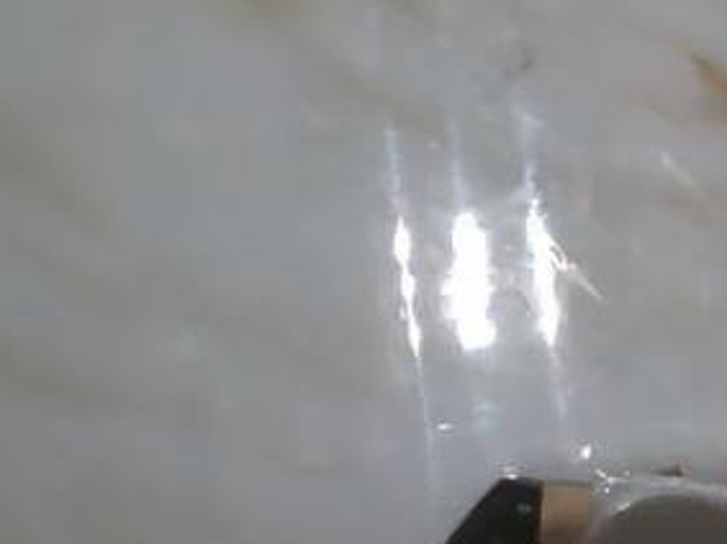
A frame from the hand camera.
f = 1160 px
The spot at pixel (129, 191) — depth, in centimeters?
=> It's 37.6 centimeters away.
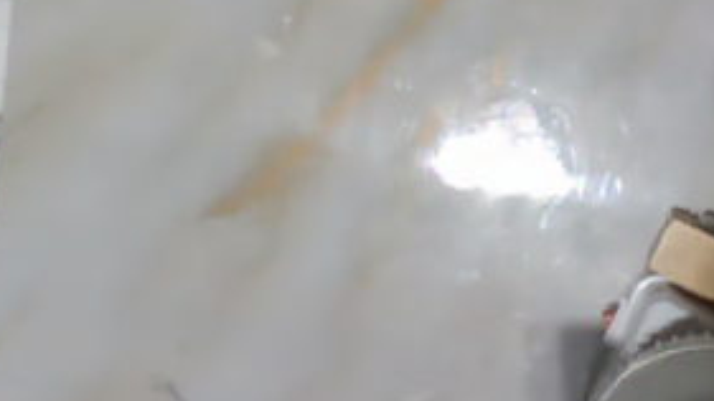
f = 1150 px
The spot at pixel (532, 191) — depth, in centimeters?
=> It's 30.9 centimeters away.
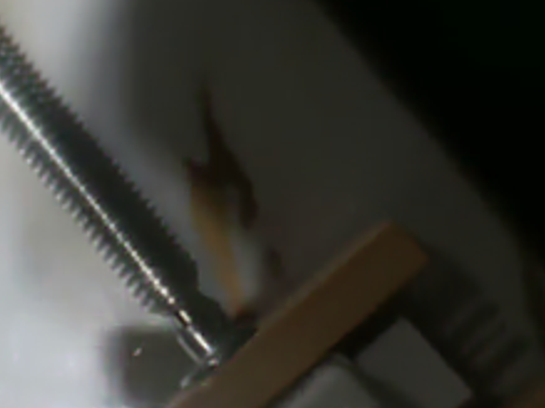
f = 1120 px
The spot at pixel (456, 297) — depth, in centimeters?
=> It's 30.5 centimeters away.
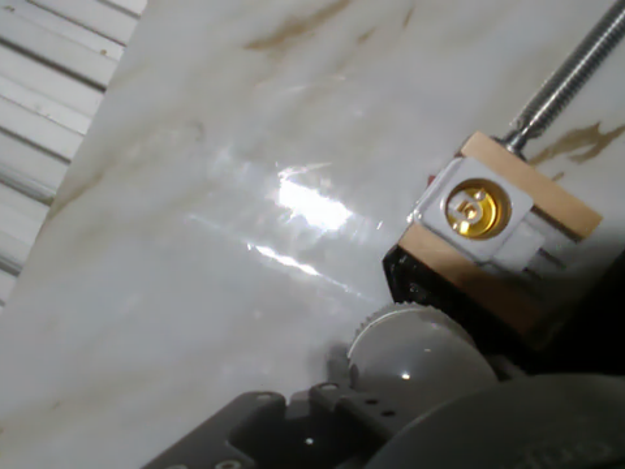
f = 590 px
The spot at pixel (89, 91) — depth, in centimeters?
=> It's 34.0 centimeters away.
